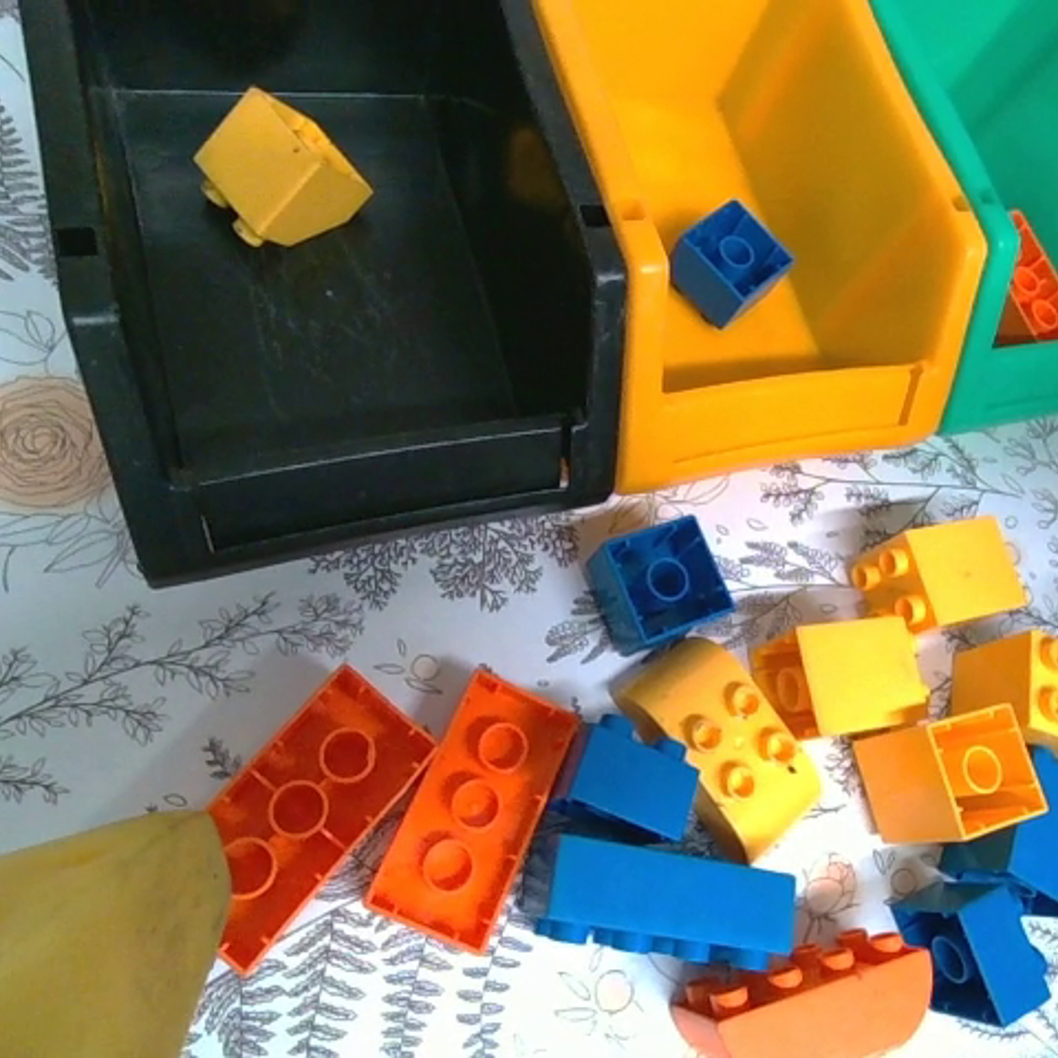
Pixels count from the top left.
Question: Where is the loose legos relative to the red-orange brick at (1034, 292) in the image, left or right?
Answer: left

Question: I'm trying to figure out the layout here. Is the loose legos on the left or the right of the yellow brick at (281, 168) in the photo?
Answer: right

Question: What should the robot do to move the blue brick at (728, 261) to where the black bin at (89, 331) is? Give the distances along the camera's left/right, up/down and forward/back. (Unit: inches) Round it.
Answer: left 5, down 2, back 5

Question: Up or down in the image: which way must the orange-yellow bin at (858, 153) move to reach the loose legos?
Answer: down

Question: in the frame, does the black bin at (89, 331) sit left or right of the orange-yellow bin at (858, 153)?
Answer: left

